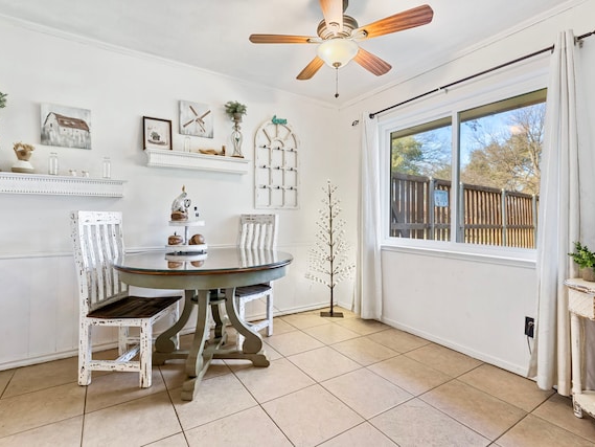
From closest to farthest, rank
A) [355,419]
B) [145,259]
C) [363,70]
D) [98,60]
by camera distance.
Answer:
[355,419]
[145,259]
[98,60]
[363,70]

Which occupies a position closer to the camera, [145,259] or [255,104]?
[145,259]

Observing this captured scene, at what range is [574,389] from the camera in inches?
67.4

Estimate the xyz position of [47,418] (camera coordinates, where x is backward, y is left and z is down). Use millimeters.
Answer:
(-1606, 1341, 1044)

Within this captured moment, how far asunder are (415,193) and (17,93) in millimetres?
3414

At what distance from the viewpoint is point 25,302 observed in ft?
7.15

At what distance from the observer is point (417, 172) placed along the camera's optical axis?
3089 mm

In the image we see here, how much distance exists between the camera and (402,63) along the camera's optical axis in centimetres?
281

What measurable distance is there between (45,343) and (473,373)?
3127 mm

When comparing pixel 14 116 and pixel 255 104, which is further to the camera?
pixel 255 104

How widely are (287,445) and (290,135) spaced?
9.49 feet

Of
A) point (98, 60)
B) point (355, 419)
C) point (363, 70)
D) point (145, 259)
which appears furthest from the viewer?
point (363, 70)

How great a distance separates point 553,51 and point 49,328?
392 cm

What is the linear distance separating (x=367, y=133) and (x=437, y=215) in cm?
109

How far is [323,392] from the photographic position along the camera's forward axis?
191 cm

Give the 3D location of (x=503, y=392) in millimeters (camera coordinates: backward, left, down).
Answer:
(-1947, -1289, 1054)

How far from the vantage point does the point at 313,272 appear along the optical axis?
143 inches

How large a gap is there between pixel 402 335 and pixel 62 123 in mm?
3368

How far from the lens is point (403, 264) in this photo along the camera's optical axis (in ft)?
9.89

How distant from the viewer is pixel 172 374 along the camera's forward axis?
6.88 ft

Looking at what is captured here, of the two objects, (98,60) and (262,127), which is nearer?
(98,60)

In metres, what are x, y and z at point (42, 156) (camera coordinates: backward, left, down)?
(-2.24, 1.91, -0.50)

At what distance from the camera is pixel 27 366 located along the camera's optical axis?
2157 millimetres
